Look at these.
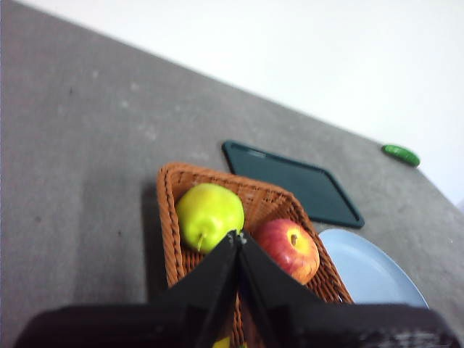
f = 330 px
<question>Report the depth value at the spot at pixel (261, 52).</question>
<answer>That's 818 mm.</answer>
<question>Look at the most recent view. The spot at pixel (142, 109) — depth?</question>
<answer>Around 537 mm.</answer>
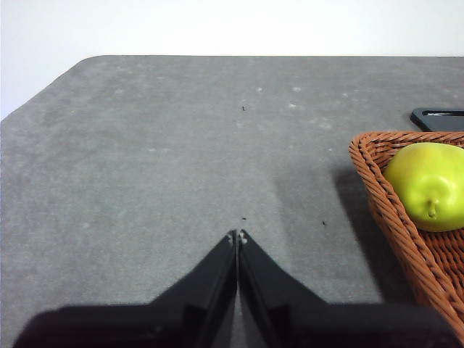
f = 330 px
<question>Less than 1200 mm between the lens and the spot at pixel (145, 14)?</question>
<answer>yes</answer>
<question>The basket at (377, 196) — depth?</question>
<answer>236 mm or so.</answer>
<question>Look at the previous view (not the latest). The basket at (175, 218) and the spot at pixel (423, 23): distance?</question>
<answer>Roughly 896 mm.</answer>
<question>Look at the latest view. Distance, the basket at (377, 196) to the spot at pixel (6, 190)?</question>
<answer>They're about 352 mm apart.</answer>
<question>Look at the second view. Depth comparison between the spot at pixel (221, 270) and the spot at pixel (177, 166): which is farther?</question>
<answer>The spot at pixel (177, 166) is more distant.</answer>
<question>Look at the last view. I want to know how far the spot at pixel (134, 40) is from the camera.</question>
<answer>Roughly 711 mm.</answer>
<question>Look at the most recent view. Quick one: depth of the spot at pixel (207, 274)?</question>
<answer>It's 93 mm away.</answer>
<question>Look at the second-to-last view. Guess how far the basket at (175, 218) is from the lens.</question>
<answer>The basket at (175, 218) sits about 293 mm away.</answer>
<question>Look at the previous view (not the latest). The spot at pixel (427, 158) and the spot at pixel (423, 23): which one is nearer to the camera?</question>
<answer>The closer one is the spot at pixel (423, 23).</answer>
